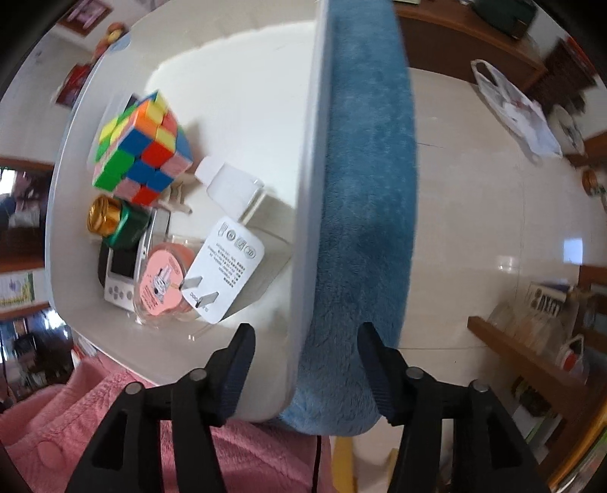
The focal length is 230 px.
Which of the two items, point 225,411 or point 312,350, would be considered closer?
point 225,411

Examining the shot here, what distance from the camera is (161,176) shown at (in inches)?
4.87

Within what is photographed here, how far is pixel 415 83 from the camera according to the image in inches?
26.22

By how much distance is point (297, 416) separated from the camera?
0.165m

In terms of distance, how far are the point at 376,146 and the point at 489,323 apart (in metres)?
0.867

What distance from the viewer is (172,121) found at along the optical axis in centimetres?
11.7

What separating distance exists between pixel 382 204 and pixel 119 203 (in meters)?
0.186

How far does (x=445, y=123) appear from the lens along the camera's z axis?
2.189ft

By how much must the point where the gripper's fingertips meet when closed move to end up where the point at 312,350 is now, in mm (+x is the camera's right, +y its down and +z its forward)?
(2, 20, 23)

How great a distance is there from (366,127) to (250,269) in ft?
0.386

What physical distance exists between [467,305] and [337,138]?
2.814 feet

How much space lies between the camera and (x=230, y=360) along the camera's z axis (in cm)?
8.7

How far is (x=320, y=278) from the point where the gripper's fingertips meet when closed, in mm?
35

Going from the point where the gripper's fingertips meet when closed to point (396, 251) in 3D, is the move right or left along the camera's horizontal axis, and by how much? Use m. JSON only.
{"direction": "right", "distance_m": 0.055}

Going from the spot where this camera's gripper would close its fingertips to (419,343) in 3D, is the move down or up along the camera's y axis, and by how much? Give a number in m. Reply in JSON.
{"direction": "down", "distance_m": 0.243}

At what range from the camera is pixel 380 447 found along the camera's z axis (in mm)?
832

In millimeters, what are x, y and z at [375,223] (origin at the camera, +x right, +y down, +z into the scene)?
(42, -28, 139)

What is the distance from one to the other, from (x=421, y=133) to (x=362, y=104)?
2.570 feet

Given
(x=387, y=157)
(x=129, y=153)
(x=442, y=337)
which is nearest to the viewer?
(x=129, y=153)

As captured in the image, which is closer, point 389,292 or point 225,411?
point 225,411

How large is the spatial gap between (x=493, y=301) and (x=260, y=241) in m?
0.974

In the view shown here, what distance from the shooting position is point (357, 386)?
0.150 meters

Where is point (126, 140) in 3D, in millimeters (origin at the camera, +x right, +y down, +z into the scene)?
(-102, -71, 86)

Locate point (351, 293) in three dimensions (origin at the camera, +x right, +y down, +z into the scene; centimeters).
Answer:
(2.8, 1.6, 14.5)

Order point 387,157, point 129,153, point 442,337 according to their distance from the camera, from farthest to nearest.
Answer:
1. point 442,337
2. point 387,157
3. point 129,153

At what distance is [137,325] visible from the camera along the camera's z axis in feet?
0.481
